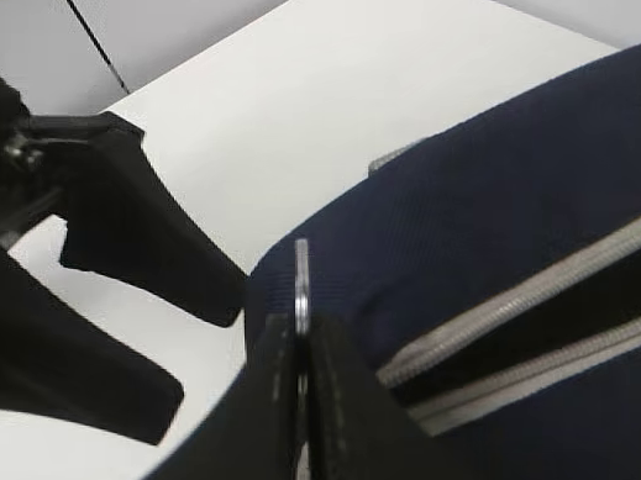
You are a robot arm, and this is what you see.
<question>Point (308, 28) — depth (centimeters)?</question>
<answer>73.1cm.</answer>
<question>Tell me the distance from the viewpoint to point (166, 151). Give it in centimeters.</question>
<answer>65.0cm.</answer>
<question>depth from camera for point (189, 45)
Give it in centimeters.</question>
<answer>80.1cm.</answer>
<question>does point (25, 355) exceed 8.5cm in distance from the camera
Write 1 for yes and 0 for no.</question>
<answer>1</answer>
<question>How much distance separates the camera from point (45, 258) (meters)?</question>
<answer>0.580m.</answer>
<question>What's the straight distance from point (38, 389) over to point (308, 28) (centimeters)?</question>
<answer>63.7cm.</answer>
